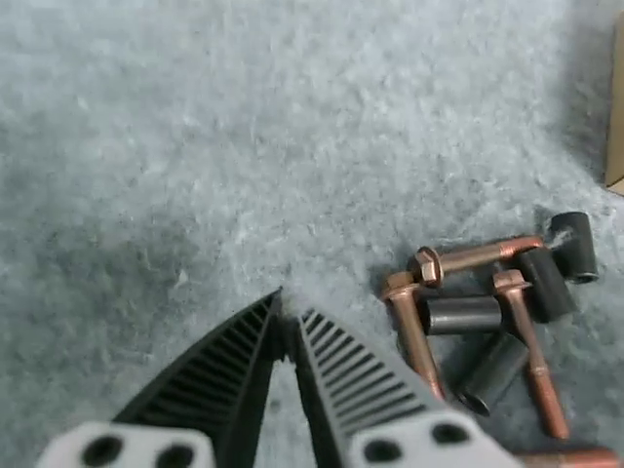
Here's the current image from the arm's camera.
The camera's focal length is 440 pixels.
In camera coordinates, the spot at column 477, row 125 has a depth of 262 millimetres.
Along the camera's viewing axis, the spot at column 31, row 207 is 207 millimetres out.
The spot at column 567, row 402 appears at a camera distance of 201 millimetres.
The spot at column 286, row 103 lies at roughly 250 millimetres from the camera.
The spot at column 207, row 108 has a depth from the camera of 242 millimetres.
